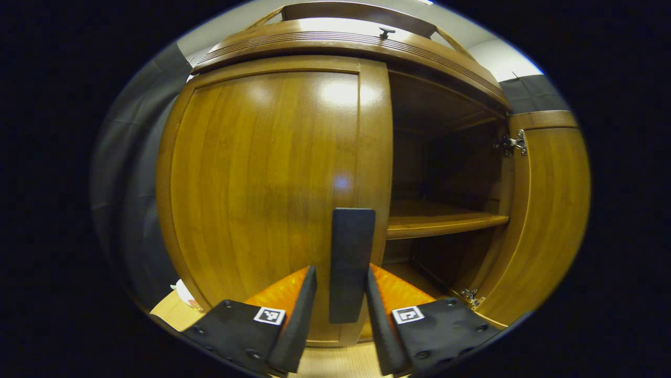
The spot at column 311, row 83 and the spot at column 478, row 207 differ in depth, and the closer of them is the spot at column 311, row 83.
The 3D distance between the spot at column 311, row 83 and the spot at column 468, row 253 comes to 446mm.
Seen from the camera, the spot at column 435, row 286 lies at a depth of 338mm.
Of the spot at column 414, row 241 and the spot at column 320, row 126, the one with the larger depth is the spot at column 414, row 241.
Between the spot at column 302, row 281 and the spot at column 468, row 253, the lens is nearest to the spot at column 302, row 281.
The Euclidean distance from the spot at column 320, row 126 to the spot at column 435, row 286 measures 515mm.
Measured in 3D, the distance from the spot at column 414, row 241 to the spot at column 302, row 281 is 525mm.
